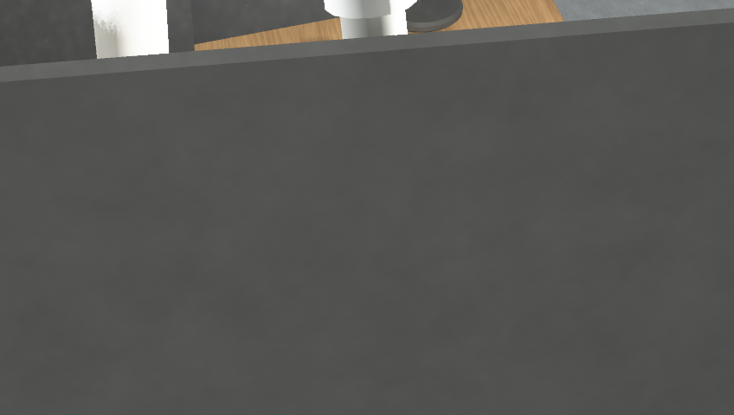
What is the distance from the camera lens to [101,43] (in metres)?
1.363

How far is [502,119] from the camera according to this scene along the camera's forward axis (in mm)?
1017

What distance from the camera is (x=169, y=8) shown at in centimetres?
176.2

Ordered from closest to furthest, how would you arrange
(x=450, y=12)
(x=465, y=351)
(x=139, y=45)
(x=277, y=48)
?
(x=277, y=48) → (x=465, y=351) → (x=139, y=45) → (x=450, y=12)

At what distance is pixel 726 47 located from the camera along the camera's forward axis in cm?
101.1

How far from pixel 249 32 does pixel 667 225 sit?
2.916 feet

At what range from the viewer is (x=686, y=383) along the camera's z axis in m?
1.237

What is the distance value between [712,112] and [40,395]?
582mm

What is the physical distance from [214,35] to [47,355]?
83.6cm

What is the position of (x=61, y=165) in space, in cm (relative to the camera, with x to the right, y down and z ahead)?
(-21.9, -3.0, 97.6)

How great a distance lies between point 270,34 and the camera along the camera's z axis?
2122 millimetres

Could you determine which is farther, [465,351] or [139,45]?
[139,45]

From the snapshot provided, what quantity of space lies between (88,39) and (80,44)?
12mm

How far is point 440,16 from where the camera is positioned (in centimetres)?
213.3

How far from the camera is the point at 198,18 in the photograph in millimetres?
1818

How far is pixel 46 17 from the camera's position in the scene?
1.736 metres

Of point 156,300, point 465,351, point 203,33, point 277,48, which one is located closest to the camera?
point 277,48

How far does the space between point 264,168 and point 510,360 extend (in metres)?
0.309

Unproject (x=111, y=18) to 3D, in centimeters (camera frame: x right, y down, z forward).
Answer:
(-25.1, -18.5, 133.4)

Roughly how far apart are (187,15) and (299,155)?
82.3 cm

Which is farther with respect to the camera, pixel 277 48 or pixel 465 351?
pixel 465 351

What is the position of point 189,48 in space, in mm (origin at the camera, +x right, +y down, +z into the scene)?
(-235, -211, 1810)
